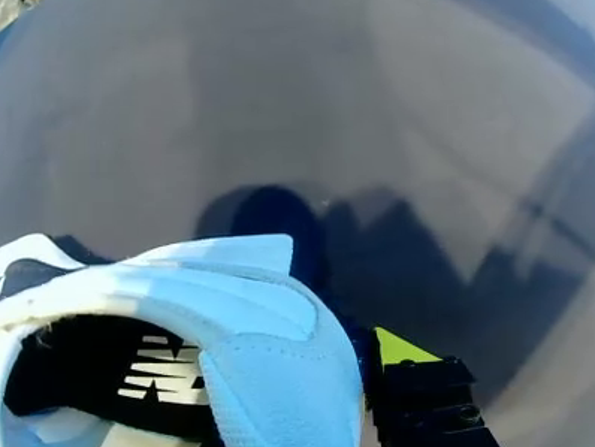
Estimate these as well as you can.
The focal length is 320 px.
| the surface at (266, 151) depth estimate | 18 cm |
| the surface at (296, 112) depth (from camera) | 19 cm |
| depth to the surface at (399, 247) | 18 cm |
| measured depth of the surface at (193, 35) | 19 cm |
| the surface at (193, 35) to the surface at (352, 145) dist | 14 cm |
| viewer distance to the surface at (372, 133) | 19 cm |
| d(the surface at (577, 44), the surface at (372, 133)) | 28 cm |
